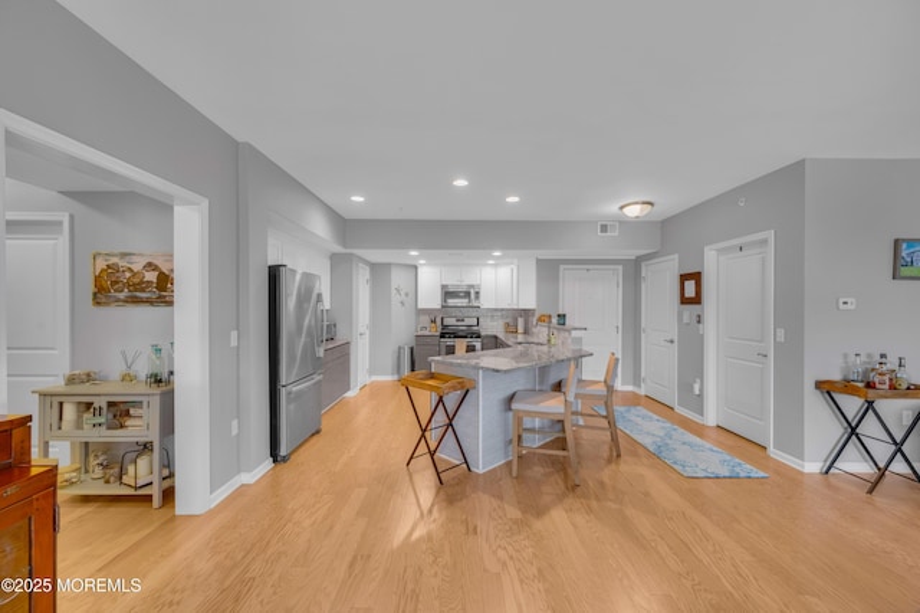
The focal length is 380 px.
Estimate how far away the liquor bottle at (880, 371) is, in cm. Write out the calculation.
Endpoints: (884, 352), (879, 390)
Real size ≈ 29.3 cm
Size in pixels = √((884 − 879)² + (390 − 352)²) = 38 px
Distance = focal length × real size ÷ size in pixels = 380 × 29.3 ÷ 38 = 293.0 cm
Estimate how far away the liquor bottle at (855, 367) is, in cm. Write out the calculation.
Endpoints: (856, 352), (856, 382)
Real size ≈ 25.0 cm
Size in pixels = 382 − 352 = 30 px
Distance = focal length × real size ÷ size in pixels = 380 × 25.0 ÷ 30 = 316.7 cm
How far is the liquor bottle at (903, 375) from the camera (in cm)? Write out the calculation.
Endpoints: (900, 356), (903, 389)
Real size ≈ 25.9 cm
Size in pixels = √((903 − 900)² + (389 − 356)²) = 33 px
Distance = focal length × real size ÷ size in pixels = 380 × 25.9 ÷ 33 = 298.2 cm
